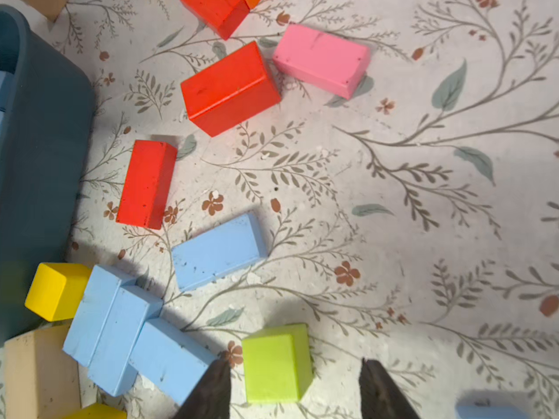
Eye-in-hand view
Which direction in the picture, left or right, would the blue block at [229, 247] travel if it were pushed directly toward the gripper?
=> right
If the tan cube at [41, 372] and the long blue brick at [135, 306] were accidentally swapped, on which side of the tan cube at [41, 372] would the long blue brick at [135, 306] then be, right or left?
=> left
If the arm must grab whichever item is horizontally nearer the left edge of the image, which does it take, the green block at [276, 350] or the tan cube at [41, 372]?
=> the tan cube
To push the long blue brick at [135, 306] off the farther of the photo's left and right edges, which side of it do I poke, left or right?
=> left
